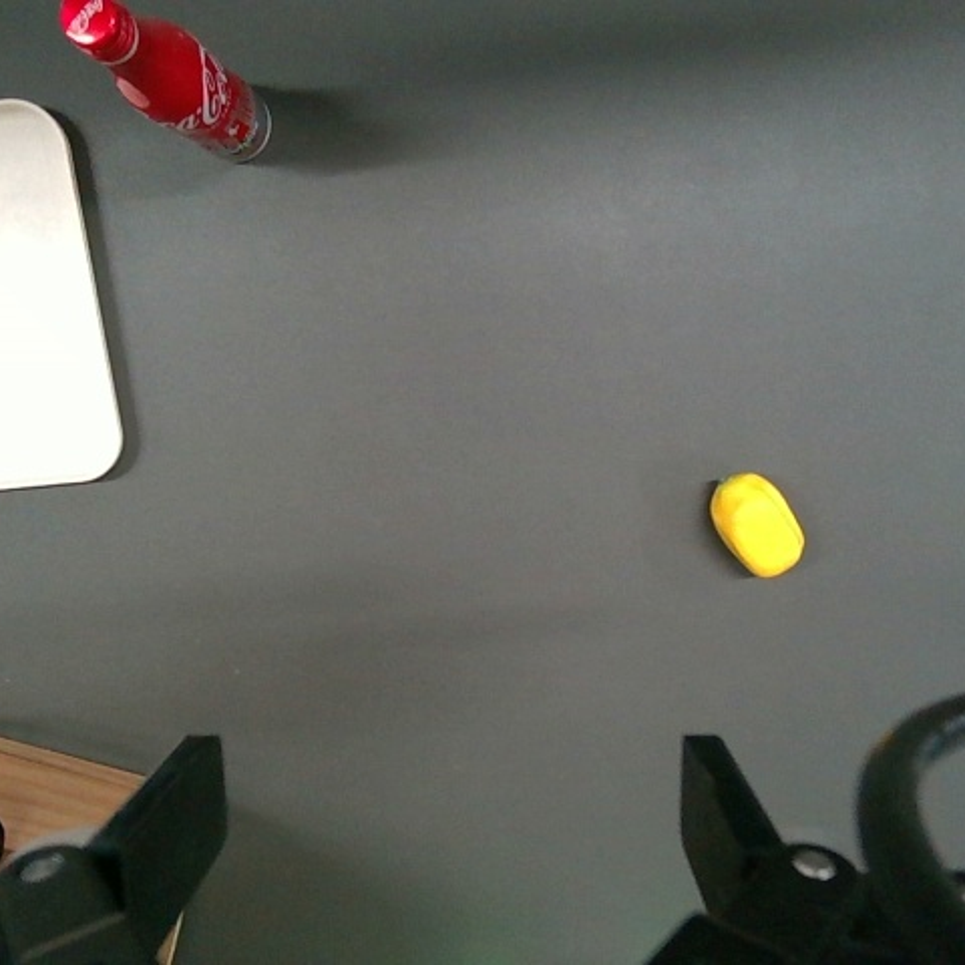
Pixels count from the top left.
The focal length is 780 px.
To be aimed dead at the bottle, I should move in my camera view up.
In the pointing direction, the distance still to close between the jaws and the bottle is 28.8 centimetres.
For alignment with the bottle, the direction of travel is left.
